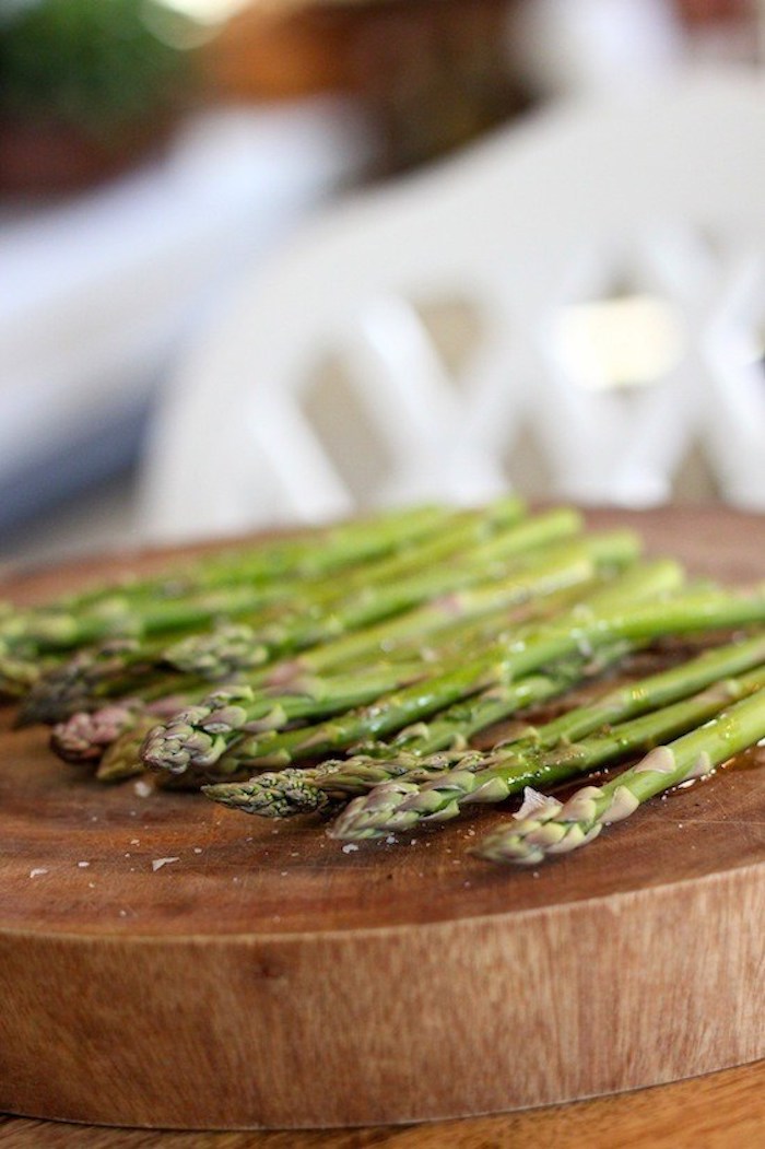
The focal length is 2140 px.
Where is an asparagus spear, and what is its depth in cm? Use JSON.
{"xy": [494, 673], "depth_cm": 56.1}
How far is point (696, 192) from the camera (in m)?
0.827
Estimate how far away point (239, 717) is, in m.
0.548
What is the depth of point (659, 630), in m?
0.585
